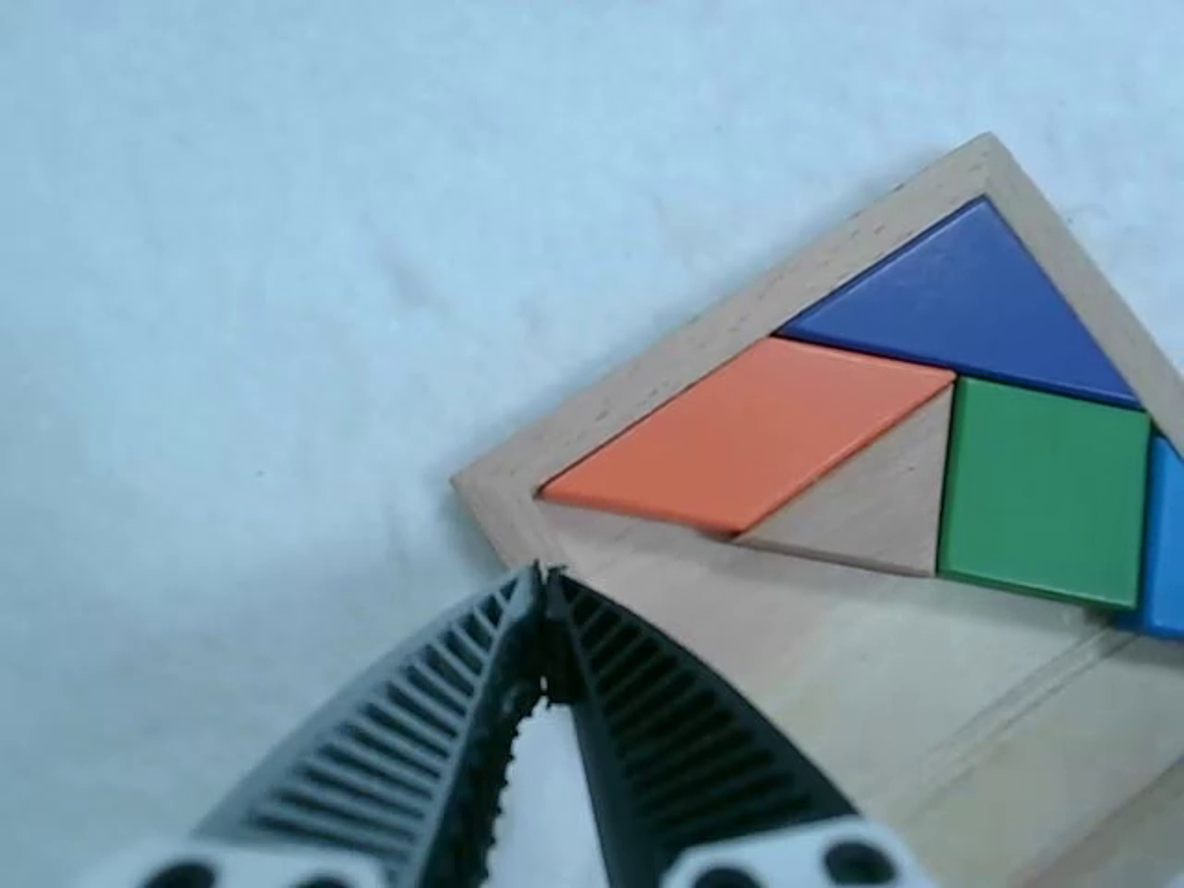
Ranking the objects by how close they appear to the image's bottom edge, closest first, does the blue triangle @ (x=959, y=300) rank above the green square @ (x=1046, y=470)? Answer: no
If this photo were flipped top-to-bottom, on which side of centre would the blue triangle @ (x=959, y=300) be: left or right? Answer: right
